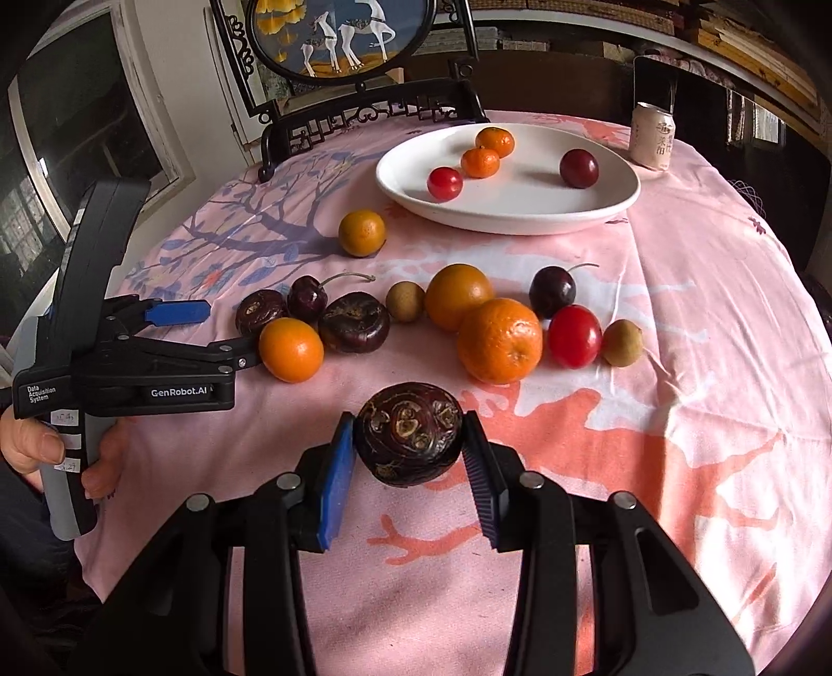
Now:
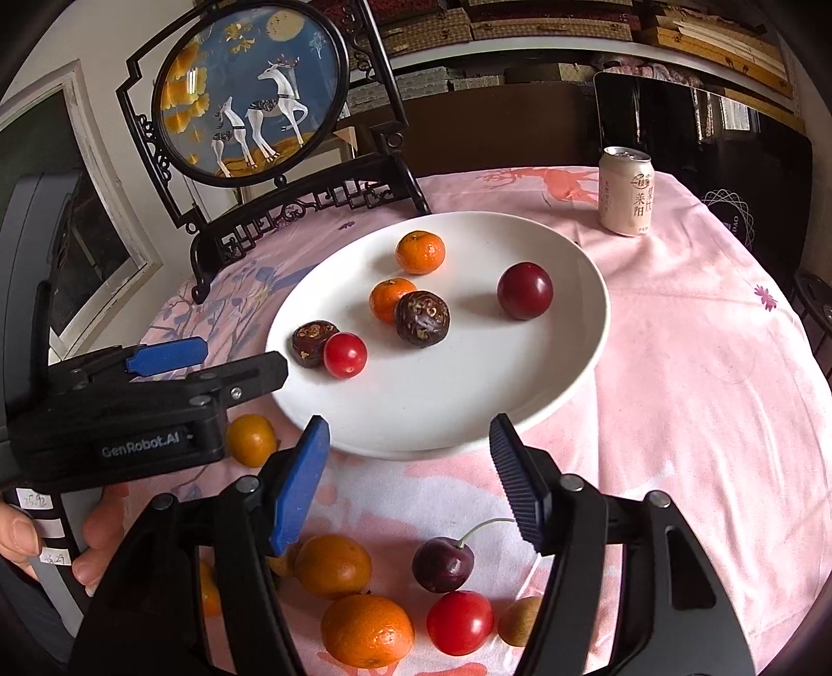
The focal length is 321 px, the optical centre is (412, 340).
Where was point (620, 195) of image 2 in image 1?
[647, 136]
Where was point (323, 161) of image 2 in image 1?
hidden
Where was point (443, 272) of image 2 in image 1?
[513, 158]
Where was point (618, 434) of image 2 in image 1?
[652, 255]
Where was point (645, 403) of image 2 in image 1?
[668, 246]
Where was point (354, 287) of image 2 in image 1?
[438, 160]
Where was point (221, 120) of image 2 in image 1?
[314, 29]
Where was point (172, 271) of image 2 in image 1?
[204, 186]
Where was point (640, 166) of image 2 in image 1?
[664, 117]
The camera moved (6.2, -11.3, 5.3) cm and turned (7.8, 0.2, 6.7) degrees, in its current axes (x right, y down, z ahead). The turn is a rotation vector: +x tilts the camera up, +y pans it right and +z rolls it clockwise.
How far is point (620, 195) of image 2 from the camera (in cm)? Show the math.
Same point in image 1: (647, 136)
Lens distortion: too large to triangulate
Depth by eye ~ 24.8 cm
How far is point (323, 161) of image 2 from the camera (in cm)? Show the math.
Same point in image 1: hidden, so can't triangulate
Depth by eye ~ 106.5 cm
